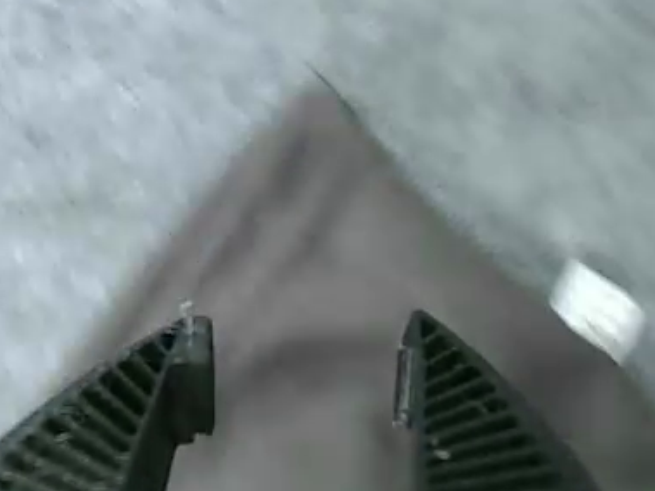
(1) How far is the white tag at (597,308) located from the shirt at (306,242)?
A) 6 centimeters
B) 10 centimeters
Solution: A)
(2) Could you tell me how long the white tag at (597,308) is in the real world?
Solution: 2 centimeters
